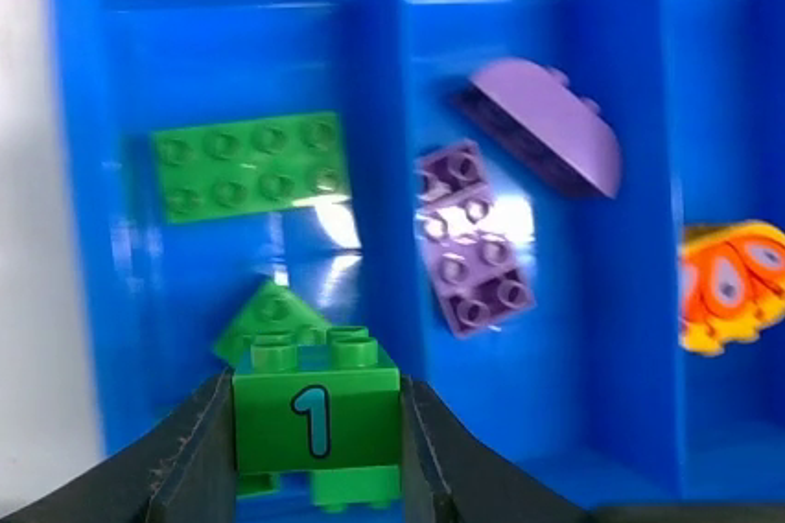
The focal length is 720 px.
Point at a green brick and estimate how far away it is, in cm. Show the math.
Location: (279, 162)
Opposite edges: (159, 178), (344, 154)
Apparent span = √((344 - 159)² + (178 - 154)²) = 187 px
Real span ≈ 6.2 cm
Depth = focal length × real span / apparent span = 720 × 6.2 / 187 = 23.9 cm
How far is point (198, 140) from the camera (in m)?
0.238
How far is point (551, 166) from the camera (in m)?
0.256
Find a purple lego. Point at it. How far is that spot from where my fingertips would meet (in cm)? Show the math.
Where the fingertips would meet: at (320, 391), depth ≈ 14.9 cm
Purple lego: at (553, 129), depth ≈ 24.1 cm
Ahead = object depth - fingertip depth = 24.1 - 14.9 = 9.2 cm
Right of the fingertips ≈ 7.4 cm
Down from the fingertips ≈ -7.6 cm
Straight-line distance = √(ahead² + right² + down²) = √(9.2² + 7.4² + (-7.6)²) = 14.0 cm
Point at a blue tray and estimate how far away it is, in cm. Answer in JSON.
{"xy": [741, 15], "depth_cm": 28.4}
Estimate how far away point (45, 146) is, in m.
0.243
